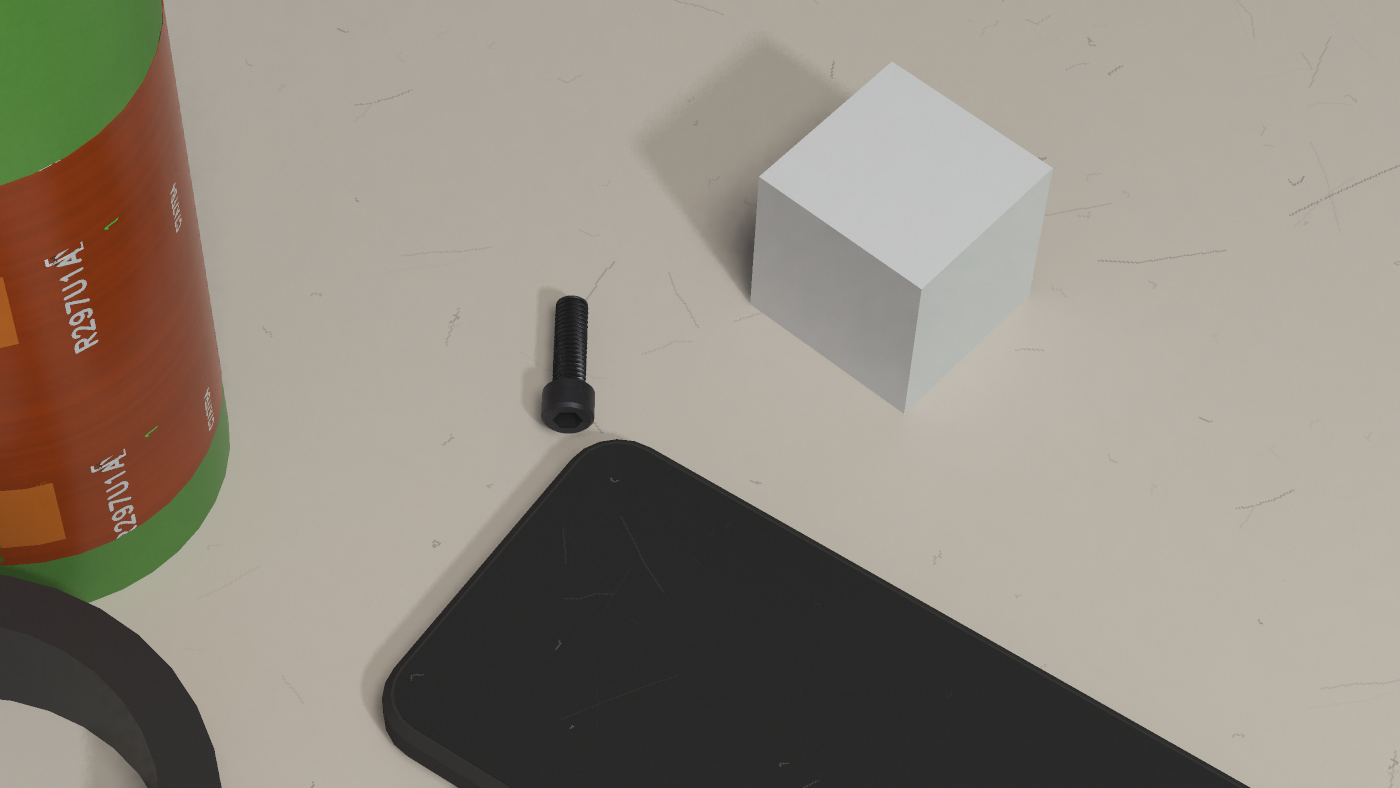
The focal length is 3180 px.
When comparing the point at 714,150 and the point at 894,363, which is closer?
the point at 894,363

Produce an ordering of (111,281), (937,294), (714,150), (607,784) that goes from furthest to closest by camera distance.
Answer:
1. (714,150)
2. (937,294)
3. (607,784)
4. (111,281)

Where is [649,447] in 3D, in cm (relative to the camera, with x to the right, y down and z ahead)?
(-0.9, 0.9, 54.9)

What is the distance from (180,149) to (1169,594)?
0.184m

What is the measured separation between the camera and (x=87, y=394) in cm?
49.2

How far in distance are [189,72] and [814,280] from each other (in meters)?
0.134

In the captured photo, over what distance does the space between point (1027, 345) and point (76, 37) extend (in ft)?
0.664

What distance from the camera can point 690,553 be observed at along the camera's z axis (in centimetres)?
53.5

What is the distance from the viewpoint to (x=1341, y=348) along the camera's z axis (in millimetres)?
575

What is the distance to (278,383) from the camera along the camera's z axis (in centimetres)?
56.3

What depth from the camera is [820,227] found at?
0.544 metres

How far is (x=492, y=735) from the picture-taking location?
0.513 metres

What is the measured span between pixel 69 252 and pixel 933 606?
0.162 m

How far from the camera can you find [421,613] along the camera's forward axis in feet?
1.759

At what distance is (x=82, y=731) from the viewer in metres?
0.521

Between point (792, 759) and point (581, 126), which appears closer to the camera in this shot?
point (792, 759)

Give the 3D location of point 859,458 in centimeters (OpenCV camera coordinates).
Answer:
(2.8, 1.1, 55.7)
